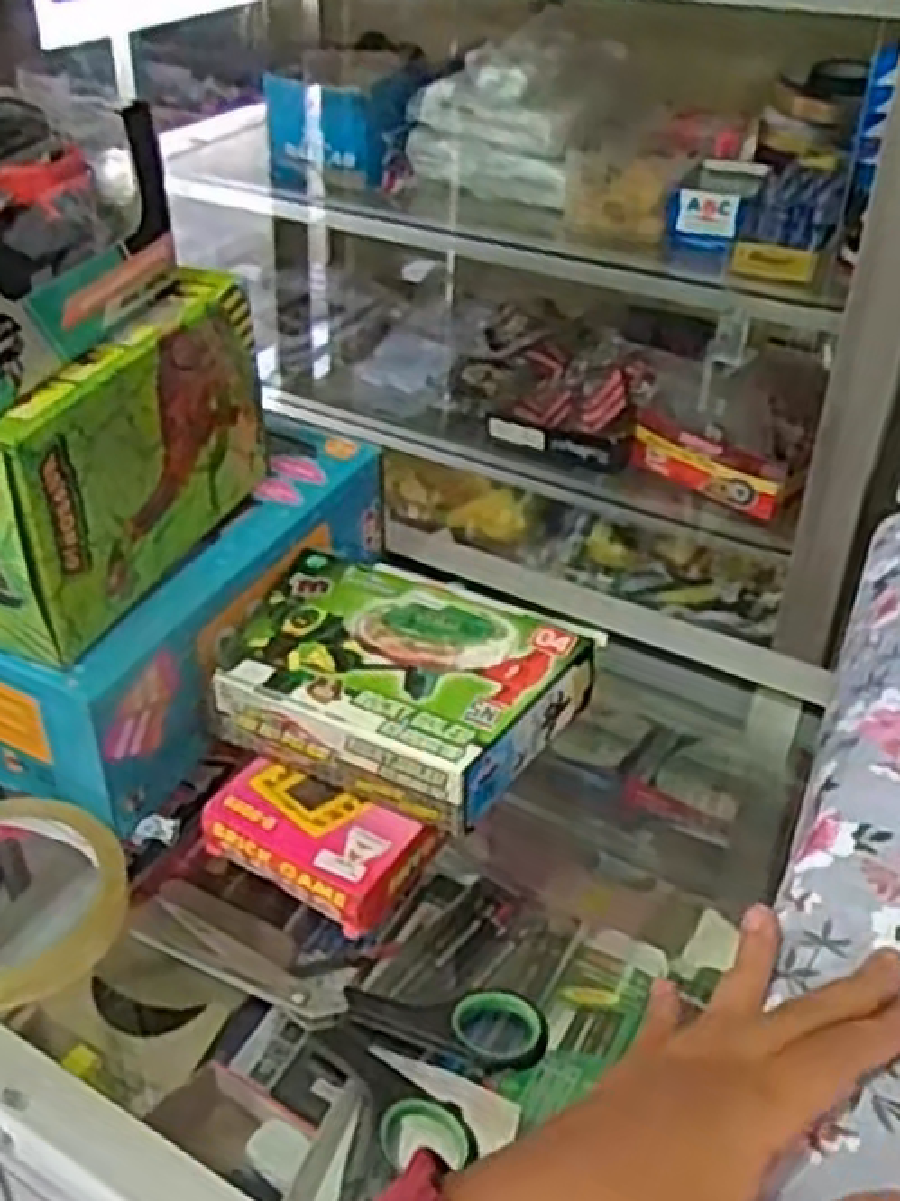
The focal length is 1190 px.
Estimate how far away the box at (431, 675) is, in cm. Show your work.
Endpoints: (228, 633), (551, 742)
Actual span ≈ 14.6 cm
Apparent span = sqrt((551 - 228)^2 + (742 - 633)^2) = 341 px
Depth = focal length * actual span / apparent span = 1190 * 14.6 / 341 = 51.0 cm
